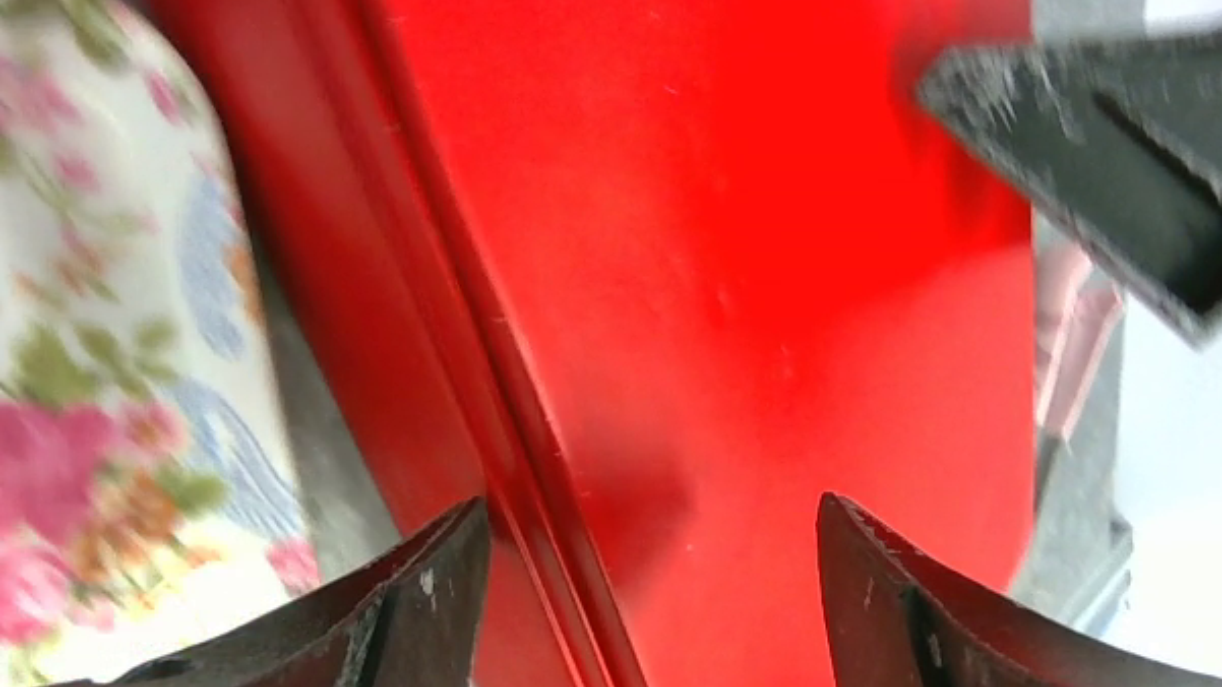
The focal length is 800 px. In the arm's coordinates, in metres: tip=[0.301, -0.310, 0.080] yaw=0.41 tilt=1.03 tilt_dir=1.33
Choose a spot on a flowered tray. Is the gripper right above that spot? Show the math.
Flowered tray: at (151, 515)
Going straight down, the gripper lands at: (654, 517)
Error right in the picture ≈ -0.067 m
Error up in the picture ≈ 0.001 m
Picture right, in the arm's axes = (cos(yaw), sin(yaw)) = (cos(0.41), sin(0.41)) = (0.917, 0.399)
Picture up, in the arm's axes = (-sin(yaw), cos(yaw)) = (-0.399, 0.917)
Move = error right * picture right + error up * picture up = -0.067 * (0.917, 0.399) + 0.001 * (-0.399, 0.917) = (-0.062, -0.026) m
New position = tip + move = (0.301, -0.310) + (-0.062, -0.026) = (0.239, -0.336) m
Distance to move = sqrt((-0.062)^2 + (-0.026)^2) = 0.067 m
Lined up (within 0.02 m)? 0.067 >= 0.02, so no
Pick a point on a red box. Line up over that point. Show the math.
Red box: at (639, 263)
Going straight down, the gripper lands at: (654, 517)
Error right in the picture ≈ -0.007 m
Error up in the picture ≈ 0.046 m
Picture right, in the arm's axes = (cos(yaw), sin(yaw)) = (cos(0.41), sin(0.41)) = (0.917, 0.399)
Picture up, in the arm's axes = (-sin(yaw), cos(yaw)) = (-0.399, 0.917)
Move = error right * picture right + error up * picture up = -0.007 * (0.917, 0.399) + 0.046 * (-0.399, 0.917) = (-0.025, 0.039) m
New position = tip + move = (0.301, -0.310) + (-0.025, 0.039) = (0.276, -0.271) m
Distance to move = sqrt((-0.025)^2 + 0.039^2) = 0.046 m
Lined up already (within 0.02 m)? 0.046 >= 0.02, so no
